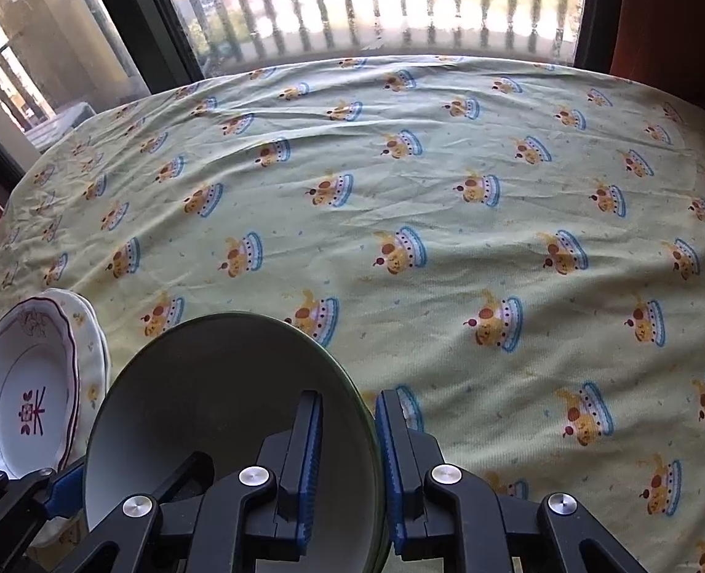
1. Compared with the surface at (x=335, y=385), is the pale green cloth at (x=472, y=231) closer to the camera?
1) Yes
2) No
2) No
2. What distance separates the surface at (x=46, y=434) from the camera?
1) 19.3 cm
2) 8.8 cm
1) 19.3 cm
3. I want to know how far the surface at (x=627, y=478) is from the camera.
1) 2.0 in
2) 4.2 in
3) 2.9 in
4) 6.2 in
4) 6.2 in
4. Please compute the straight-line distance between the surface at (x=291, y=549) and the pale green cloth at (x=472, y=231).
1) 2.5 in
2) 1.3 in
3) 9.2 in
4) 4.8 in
3) 9.2 in
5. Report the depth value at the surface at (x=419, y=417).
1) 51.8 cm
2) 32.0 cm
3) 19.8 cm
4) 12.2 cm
3) 19.8 cm
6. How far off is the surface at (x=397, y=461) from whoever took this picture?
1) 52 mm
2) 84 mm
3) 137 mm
2) 84 mm
